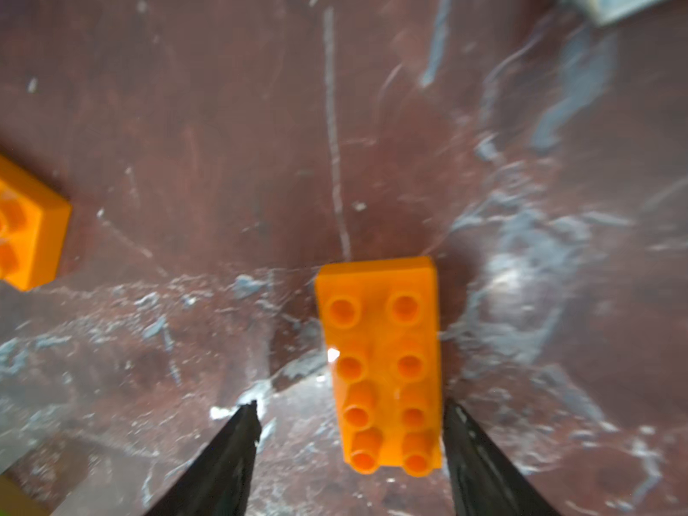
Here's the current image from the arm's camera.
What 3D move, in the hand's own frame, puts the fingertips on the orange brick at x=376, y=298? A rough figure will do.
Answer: right: 0 inches, then up: 2 inches, then forward: 0 inches
